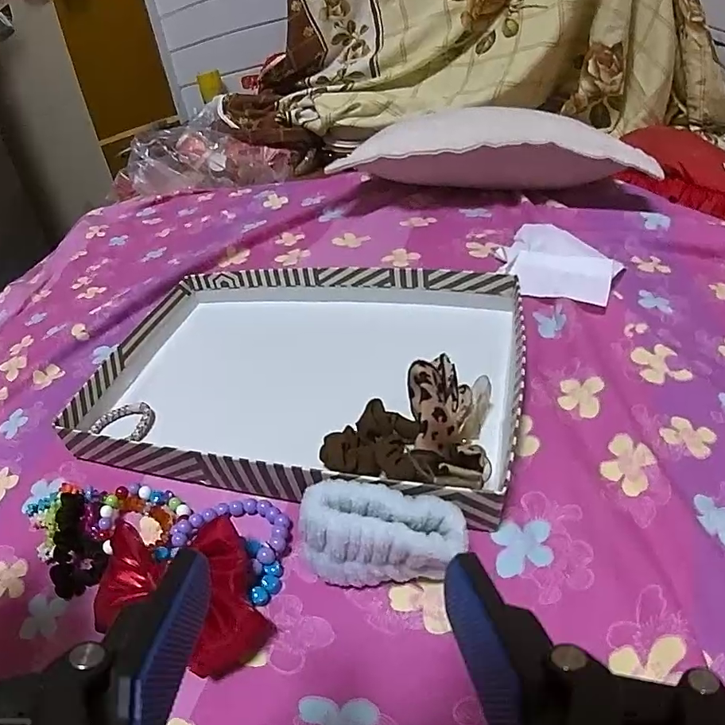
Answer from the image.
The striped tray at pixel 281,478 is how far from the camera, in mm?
about 279 millimeters

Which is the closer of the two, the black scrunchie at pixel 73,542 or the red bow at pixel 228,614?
the red bow

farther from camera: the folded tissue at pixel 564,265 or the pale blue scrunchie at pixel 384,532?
the folded tissue

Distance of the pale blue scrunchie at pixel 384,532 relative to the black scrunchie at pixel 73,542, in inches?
about 8.1 inches

